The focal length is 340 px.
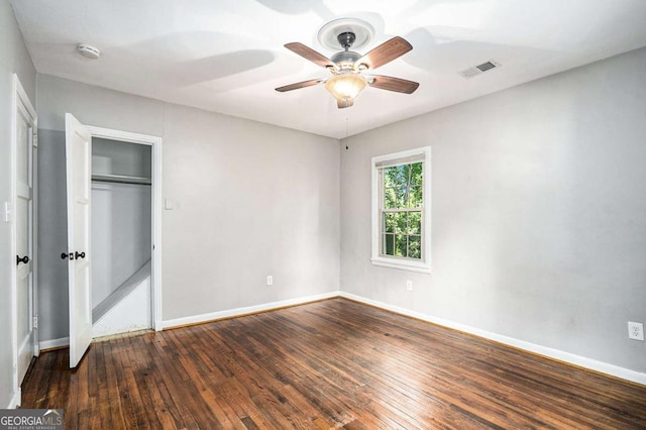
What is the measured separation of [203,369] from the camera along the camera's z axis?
2.82 meters

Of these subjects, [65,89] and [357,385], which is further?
[65,89]

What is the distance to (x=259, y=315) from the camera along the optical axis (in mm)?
4430

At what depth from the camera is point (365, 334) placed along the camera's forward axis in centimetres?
372

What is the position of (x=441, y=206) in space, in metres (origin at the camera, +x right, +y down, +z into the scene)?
(1.44, -0.10, 4.08)

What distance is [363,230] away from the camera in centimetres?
514

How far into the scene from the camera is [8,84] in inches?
84.8

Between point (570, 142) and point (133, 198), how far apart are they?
4.95 meters

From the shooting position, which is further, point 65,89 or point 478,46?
point 65,89

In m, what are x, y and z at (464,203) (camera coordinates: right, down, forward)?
(1.62, -0.13, 3.84)

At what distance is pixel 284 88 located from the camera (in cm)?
256

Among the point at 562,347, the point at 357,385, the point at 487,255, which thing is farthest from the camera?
the point at 487,255

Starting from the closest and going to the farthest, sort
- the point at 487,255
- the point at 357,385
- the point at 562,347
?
the point at 357,385 → the point at 562,347 → the point at 487,255

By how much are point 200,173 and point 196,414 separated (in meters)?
2.74

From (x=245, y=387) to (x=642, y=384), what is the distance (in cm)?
305

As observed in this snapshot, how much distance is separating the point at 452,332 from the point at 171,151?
12.6ft

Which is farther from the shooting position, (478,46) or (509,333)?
(509,333)

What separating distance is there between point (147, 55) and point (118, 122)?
111 cm

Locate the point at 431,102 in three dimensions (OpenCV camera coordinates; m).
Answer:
(1.25, -1.29, 3.86)

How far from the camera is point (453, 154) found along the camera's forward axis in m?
3.95

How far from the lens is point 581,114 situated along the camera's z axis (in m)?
2.95

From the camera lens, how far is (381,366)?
290 cm

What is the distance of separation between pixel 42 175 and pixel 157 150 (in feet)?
3.49
